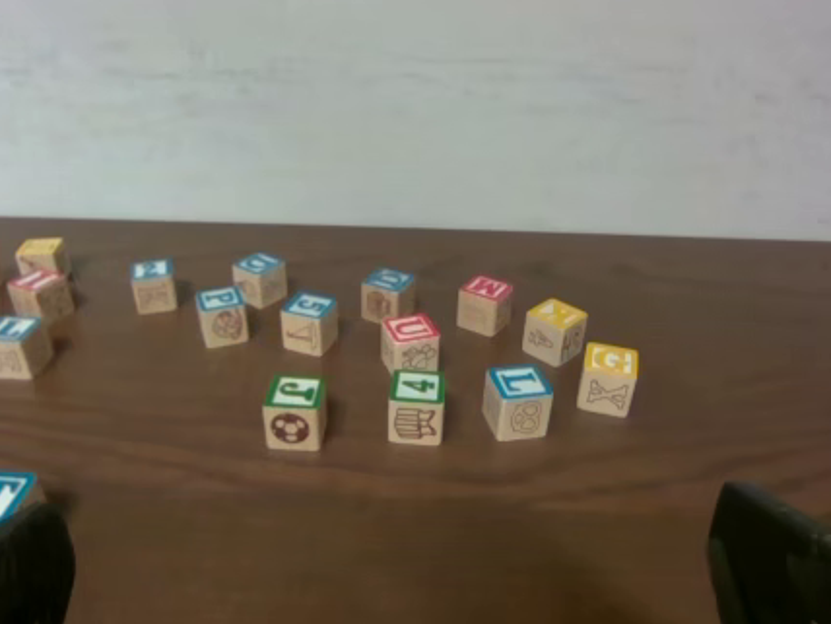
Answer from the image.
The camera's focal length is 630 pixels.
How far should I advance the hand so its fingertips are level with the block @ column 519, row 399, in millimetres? Looks like 226 mm.
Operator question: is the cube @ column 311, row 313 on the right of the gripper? No
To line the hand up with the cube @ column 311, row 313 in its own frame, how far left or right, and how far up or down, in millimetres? It's 45 mm to the left and 98 mm down.
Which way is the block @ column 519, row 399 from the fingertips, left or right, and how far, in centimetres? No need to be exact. 8 cm to the right or so.
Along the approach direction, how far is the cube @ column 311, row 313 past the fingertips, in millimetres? 313 mm from the fingertips.
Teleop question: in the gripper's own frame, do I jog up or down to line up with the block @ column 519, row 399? Move the gripper down.
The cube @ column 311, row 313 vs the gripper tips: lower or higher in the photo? In the photo, the cube @ column 311, row 313 appears higher than the gripper tips.
